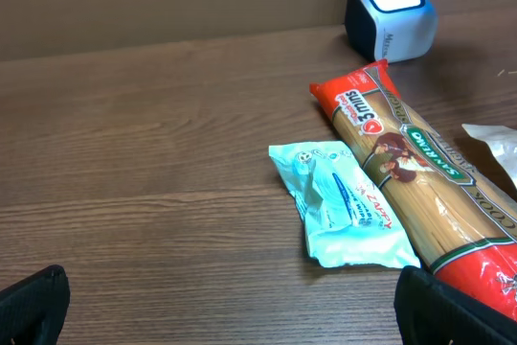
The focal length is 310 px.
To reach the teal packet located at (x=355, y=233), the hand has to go right.
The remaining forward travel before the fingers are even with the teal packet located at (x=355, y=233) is twelve centimetres.
